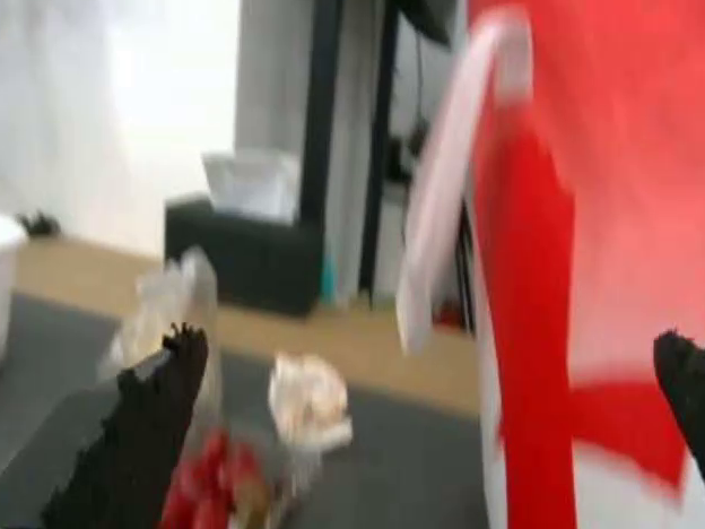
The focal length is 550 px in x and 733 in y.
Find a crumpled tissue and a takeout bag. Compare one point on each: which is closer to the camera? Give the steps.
Crumpled tissue: pixel (312, 393), depth ~ 48.6 cm
Takeout bag: pixel (636, 280), depth ~ 18.3 cm
Compare the depths: 18.3 < 48.6
Closer to the camera: takeout bag
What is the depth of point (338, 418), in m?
0.490
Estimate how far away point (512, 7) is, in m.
0.226
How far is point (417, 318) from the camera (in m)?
0.274
